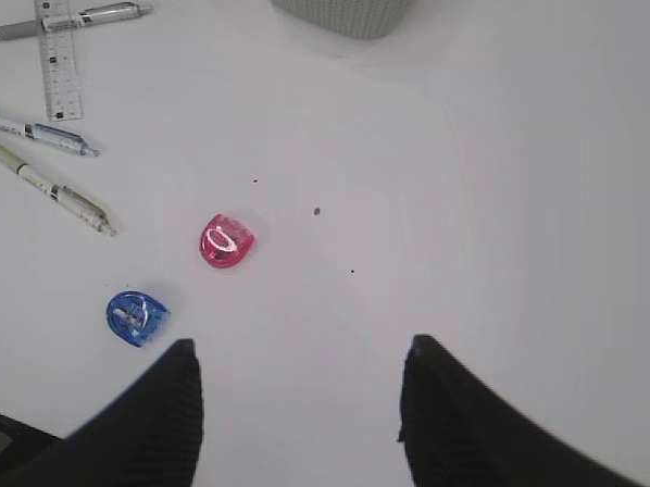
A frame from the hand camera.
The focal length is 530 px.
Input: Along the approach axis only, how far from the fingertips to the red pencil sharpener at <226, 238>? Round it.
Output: Roughly 29 cm.
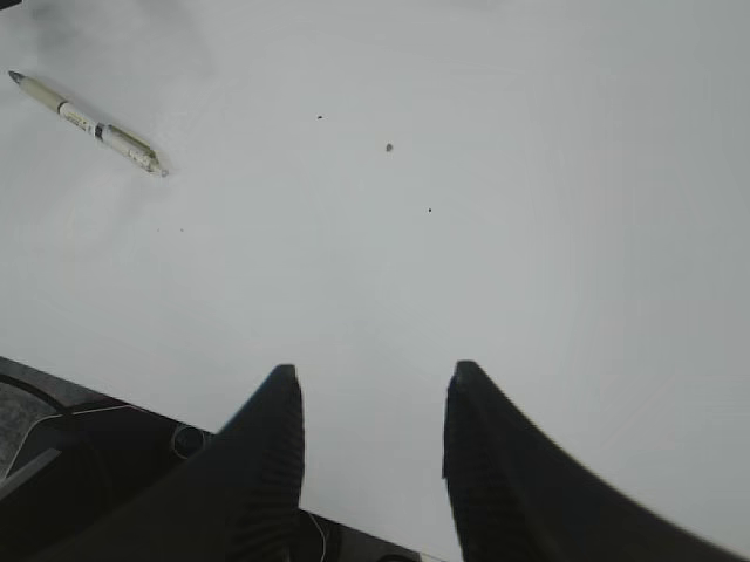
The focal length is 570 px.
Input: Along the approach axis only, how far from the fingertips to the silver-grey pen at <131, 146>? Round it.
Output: Roughly 32 cm.
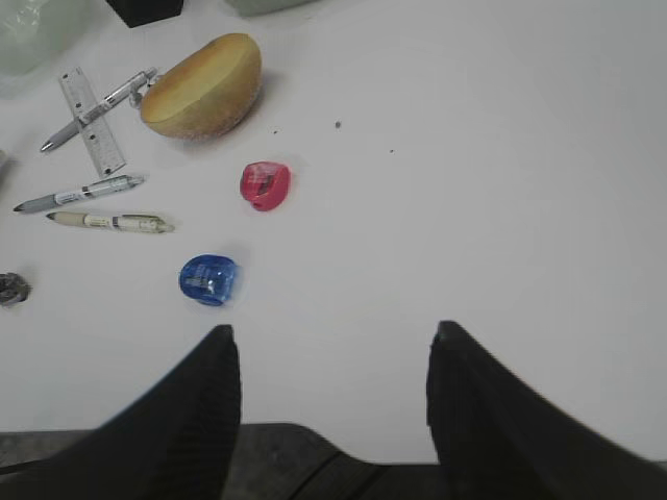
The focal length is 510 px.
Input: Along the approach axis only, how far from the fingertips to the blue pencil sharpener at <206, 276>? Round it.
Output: Roughly 24 cm.
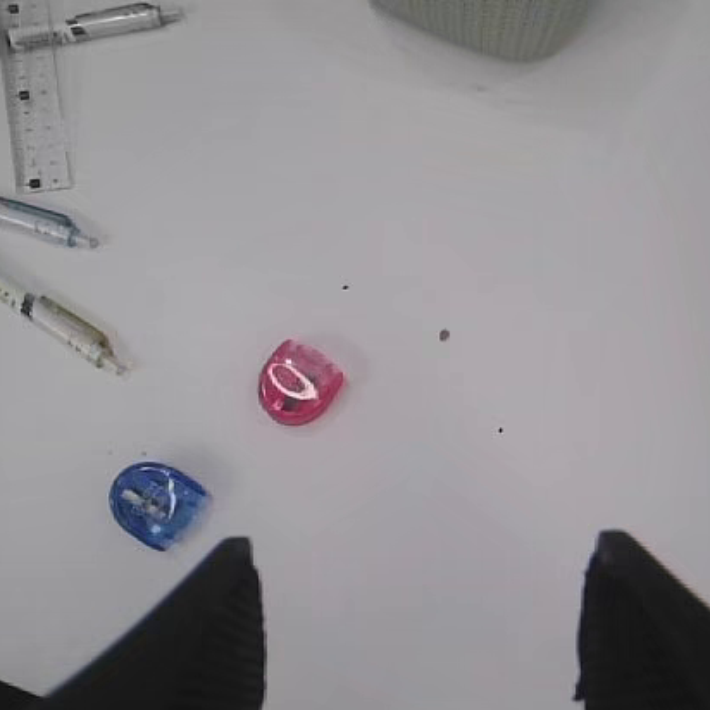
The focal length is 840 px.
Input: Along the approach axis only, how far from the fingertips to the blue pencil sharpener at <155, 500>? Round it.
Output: Roughly 25 cm.
